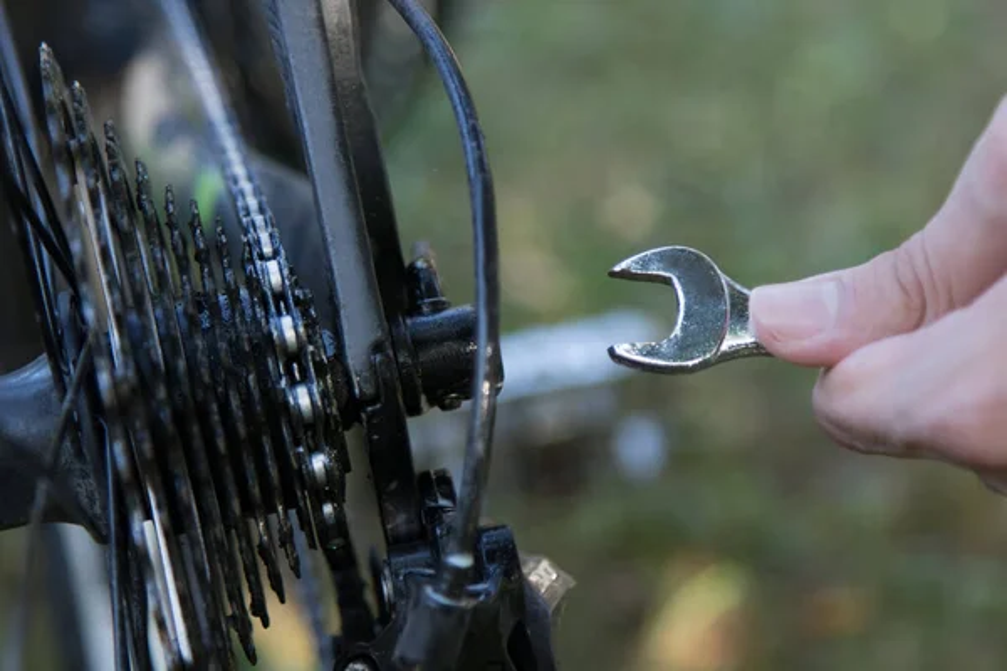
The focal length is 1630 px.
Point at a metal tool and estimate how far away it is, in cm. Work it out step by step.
Pixel: (695, 317)
Edge pixels: (643, 252), (724, 359)
Size in pixels = sqrt((724 - 643)^2 + (359 - 252)^2) = 134 px
Real size ≈ 2.2 cm
Depth = focal length * real size / size in pixels = 1630 * 2.2 / 134 = 26.8 cm
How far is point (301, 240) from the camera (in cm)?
30.6
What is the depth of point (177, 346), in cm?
23.5
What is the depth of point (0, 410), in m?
0.248
